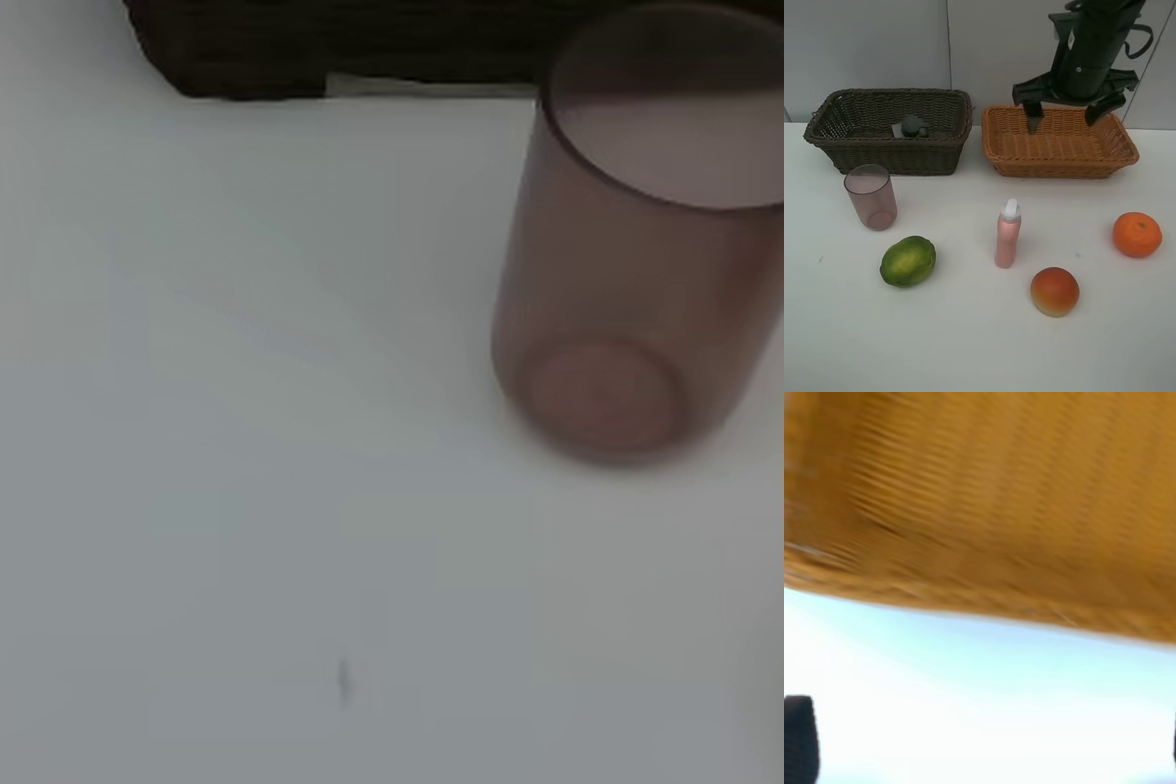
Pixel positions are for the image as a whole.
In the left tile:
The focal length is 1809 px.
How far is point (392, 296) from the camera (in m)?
0.480
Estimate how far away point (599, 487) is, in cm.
44.0
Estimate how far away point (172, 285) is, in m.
0.480
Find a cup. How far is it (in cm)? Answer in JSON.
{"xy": [675, 226], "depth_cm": 36.9}
